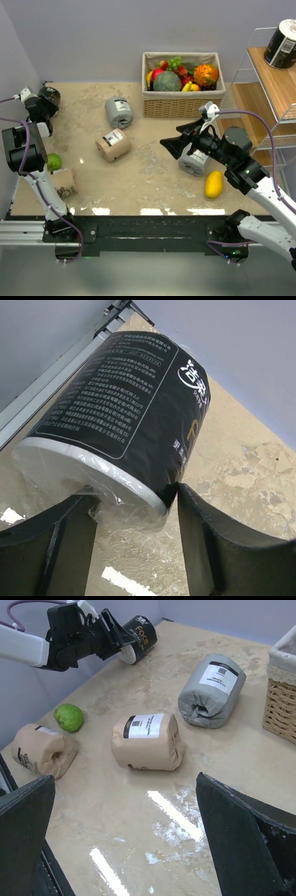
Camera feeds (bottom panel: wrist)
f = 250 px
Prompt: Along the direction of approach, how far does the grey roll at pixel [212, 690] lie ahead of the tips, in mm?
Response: The grey roll at pixel [212, 690] is 293 millimetres ahead.

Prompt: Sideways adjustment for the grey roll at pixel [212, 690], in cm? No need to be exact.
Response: 16 centimetres right.

